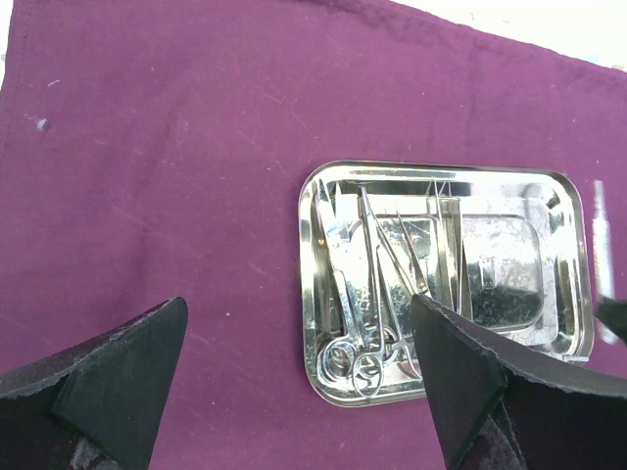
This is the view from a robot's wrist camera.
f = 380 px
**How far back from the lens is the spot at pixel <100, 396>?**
87 mm

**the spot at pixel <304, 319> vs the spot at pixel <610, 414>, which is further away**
The spot at pixel <304, 319>

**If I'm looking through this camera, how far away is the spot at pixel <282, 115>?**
265 mm

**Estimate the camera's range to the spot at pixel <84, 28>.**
234 mm

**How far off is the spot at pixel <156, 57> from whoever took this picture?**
245 mm

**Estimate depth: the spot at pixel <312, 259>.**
259 mm

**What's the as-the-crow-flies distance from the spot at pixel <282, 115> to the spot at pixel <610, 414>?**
249 mm

